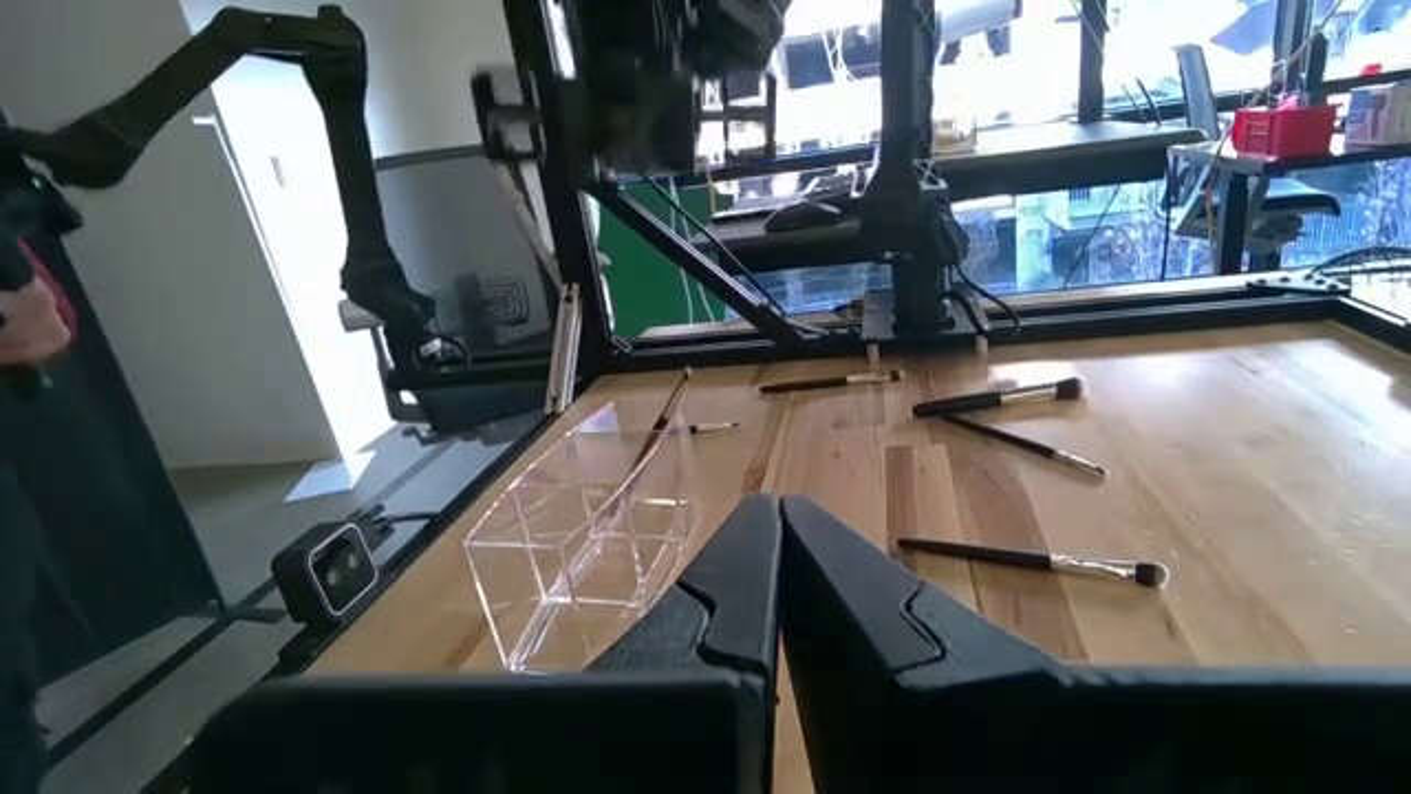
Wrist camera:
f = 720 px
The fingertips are 18.9 cm off the table.
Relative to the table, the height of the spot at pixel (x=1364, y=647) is 0.0 cm.
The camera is 24.7 cm above the table.
